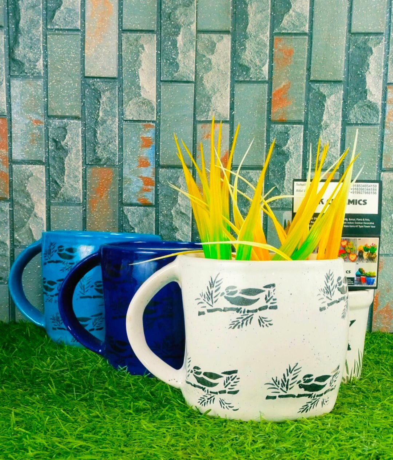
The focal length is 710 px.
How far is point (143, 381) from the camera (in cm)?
70.4
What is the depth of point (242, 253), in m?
0.622
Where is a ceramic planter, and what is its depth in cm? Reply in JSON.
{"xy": [253, 336], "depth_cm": 59.8}
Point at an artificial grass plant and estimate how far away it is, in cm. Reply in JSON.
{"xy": [251, 223], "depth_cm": 61.2}
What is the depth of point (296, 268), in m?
0.600
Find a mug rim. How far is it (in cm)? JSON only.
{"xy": [259, 262], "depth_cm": 59.9}
